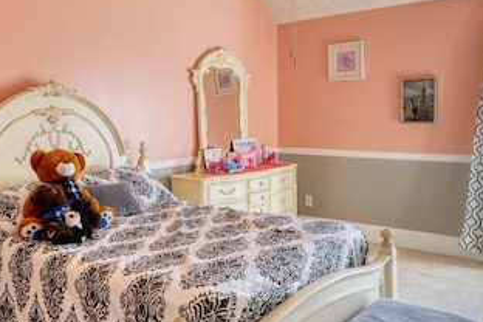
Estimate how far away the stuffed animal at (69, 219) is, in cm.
239.5
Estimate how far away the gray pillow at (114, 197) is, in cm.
294.5
